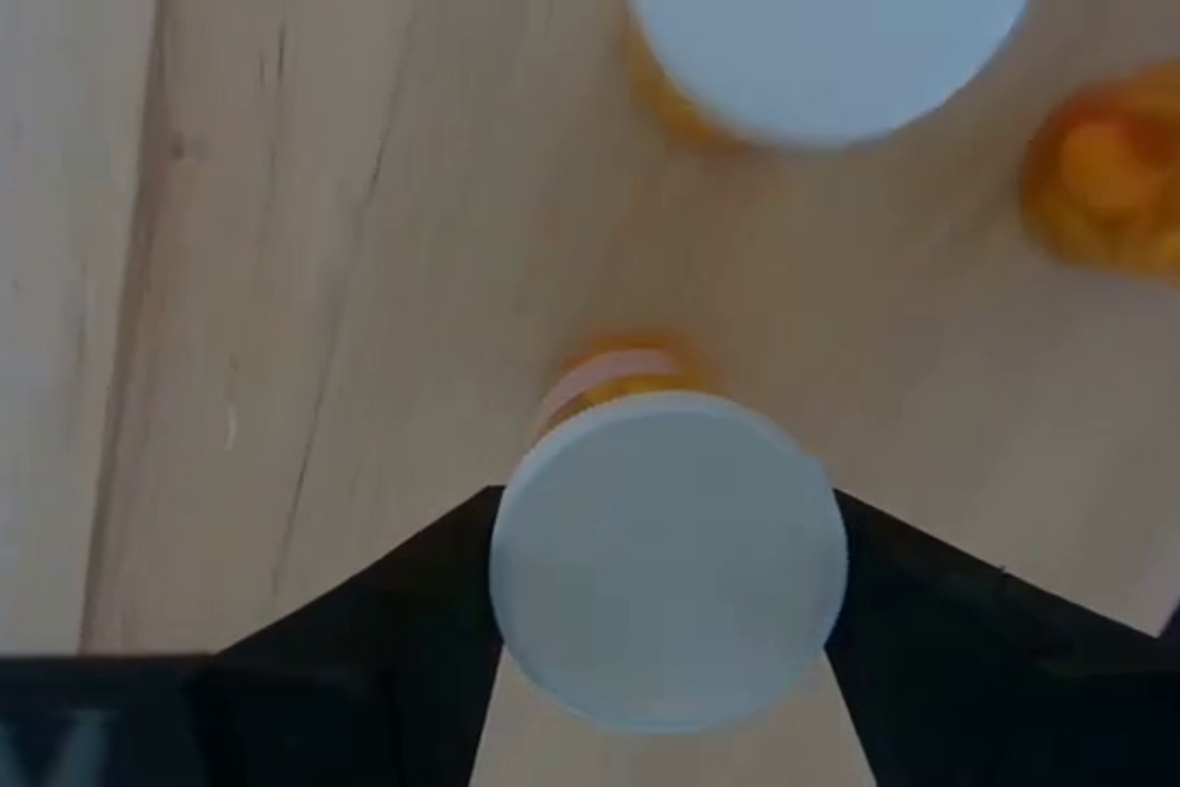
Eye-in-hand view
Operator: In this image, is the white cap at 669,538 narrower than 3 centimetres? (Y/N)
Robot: N
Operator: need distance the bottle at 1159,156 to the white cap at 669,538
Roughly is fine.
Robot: 12 centimetres
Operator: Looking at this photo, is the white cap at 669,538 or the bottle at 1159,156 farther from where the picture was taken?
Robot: the bottle
